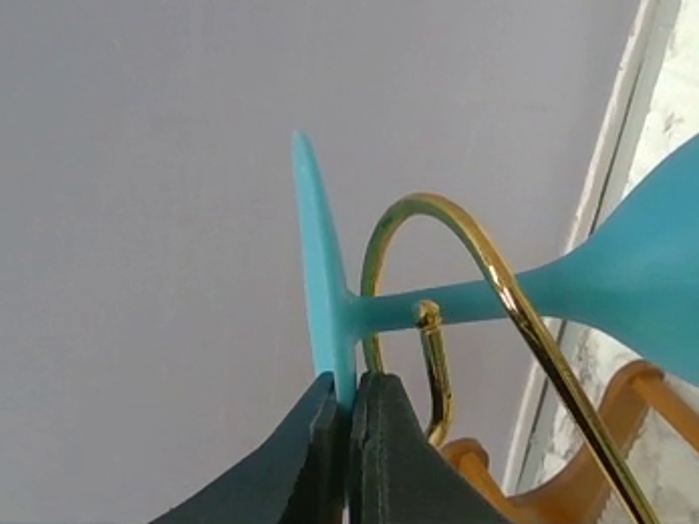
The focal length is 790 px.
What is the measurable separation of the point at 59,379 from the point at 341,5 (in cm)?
29.3

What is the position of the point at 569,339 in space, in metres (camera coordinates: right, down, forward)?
(0.181, 0.064, 0.640)

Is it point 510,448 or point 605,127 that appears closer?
point 605,127

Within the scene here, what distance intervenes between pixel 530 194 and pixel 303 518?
53.6 cm

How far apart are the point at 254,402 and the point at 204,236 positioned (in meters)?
0.146

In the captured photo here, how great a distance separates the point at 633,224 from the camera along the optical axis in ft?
0.514

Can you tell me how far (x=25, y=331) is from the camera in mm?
489

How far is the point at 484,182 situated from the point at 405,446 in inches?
19.10

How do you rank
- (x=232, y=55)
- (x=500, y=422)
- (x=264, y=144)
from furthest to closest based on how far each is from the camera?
(x=500, y=422) → (x=264, y=144) → (x=232, y=55)

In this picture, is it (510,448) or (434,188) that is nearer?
(434,188)

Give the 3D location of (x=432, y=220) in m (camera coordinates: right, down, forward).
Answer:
(0.060, -0.029, 0.570)

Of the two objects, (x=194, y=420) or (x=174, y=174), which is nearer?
(x=174, y=174)

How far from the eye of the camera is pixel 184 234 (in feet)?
1.642

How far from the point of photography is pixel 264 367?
1.890 feet

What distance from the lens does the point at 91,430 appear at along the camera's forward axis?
1.778ft

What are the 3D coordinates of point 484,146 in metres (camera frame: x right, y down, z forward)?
(0.096, -0.081, 0.557)

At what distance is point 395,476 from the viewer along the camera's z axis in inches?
3.64

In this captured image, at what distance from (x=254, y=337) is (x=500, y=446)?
0.292m

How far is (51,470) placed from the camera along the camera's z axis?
1.785 feet

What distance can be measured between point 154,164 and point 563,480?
362 mm

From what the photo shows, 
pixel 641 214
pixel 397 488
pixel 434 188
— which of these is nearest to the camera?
pixel 397 488

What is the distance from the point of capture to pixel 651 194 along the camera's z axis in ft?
0.520

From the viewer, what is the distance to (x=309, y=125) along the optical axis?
49.8 cm
